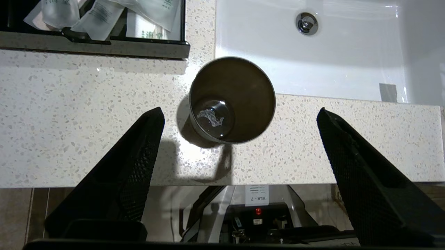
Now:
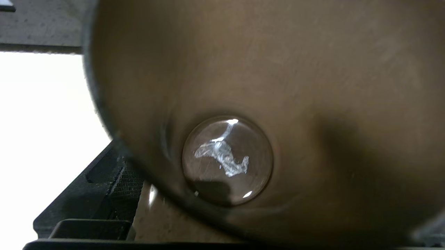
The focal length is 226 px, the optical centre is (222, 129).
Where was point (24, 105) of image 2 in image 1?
[109, 88]
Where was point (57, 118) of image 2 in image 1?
[127, 96]
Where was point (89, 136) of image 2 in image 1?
[145, 105]
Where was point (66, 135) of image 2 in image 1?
[133, 105]
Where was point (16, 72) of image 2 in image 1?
[100, 68]
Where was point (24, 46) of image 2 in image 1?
[102, 54]
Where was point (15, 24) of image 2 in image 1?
[107, 48]
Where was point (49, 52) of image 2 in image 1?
[115, 57]
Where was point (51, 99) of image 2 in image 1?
[122, 85]
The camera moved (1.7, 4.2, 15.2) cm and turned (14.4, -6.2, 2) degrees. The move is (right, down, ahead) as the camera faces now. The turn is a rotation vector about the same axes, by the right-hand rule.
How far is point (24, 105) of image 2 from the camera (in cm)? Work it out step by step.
In image 1: (109, 88)
Lens distortion: small
With the camera's turn undone = (109, 88) rotated by (-14.4, 6.2, -2) degrees = (139, 149)
Shift in x = 139 - 24 = 115 px
Pixels from centre = 139 - 222 = -83 px
Depth = (focal length * move right - pixels from centre * move ahead) / shift = (226 * 1.7 - (-83) * 15.2) / 115 = (384.2 - (-1261.6)) / 115 = 1645.8 / 115 = 14.3 cm
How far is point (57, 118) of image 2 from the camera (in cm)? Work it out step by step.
In image 1: (127, 96)
Lens distortion: small
With the camera's turn undone = (127, 96) rotated by (-14.4, 6.2, -2) degrees = (155, 156)
Shift in x = 155 - 57 = 98 px
Pixels from centre = 155 - 222 = -67 px
Depth = (focal length * move right - pixels from centre * move ahead) / shift = (226 * 1.7 - (-67) * 15.2) / 98 = (384.2 - (-1018.4)) / 98 = 1402.6 / 98 = 14.3 cm
